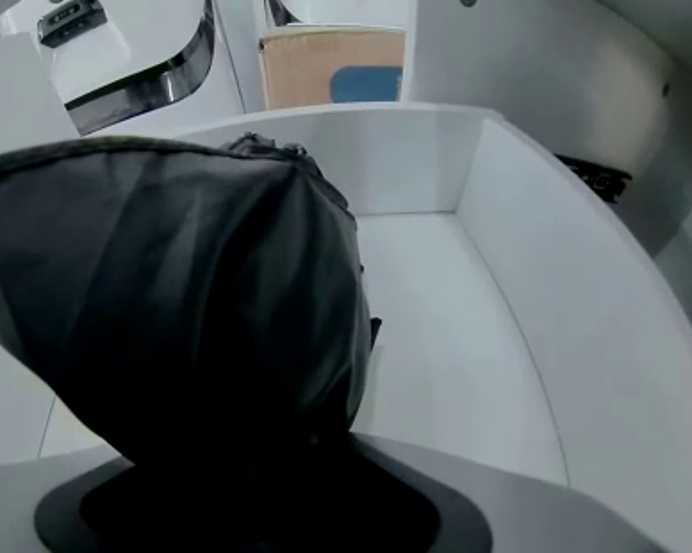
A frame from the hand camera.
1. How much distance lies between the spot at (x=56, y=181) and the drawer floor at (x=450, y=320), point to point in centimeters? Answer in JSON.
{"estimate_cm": 17.7}
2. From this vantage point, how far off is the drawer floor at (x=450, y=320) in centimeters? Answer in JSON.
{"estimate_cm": 15.6}
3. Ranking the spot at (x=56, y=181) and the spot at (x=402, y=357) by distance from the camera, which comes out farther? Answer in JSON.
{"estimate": "spot at (x=402, y=357)"}
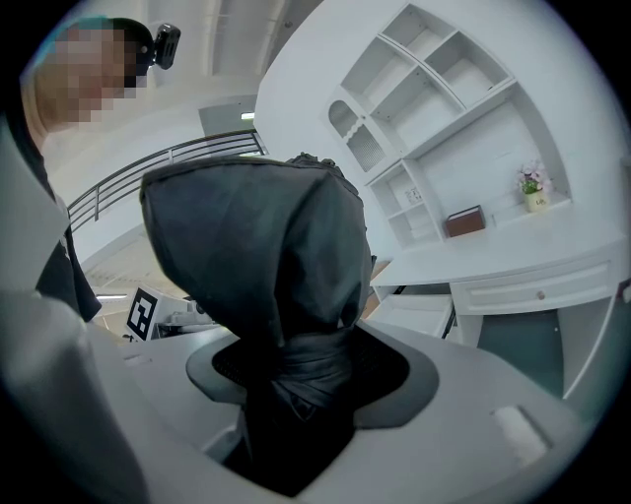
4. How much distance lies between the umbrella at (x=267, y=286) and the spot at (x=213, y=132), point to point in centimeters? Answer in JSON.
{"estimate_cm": 354.4}
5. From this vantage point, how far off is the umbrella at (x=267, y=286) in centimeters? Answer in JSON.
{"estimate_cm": 6.2}
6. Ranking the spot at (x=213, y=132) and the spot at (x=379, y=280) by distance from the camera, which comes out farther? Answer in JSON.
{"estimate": "spot at (x=213, y=132)"}
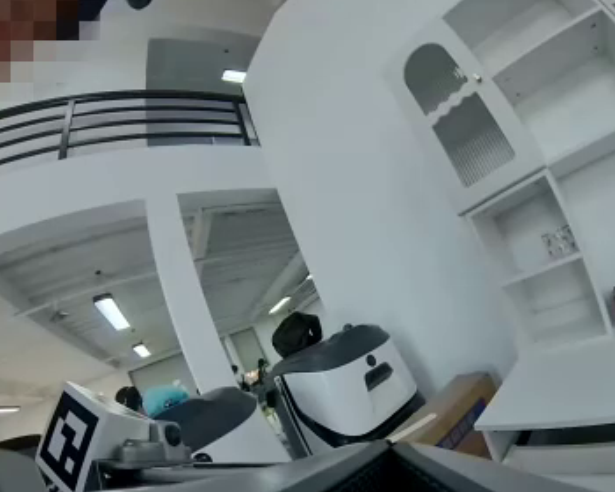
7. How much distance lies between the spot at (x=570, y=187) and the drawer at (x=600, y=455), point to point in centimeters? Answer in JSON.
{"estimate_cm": 80.5}
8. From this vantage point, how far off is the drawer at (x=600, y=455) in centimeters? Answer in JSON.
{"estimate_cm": 18.8}
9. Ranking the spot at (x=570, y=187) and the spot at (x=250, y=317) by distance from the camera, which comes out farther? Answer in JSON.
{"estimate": "spot at (x=250, y=317)"}
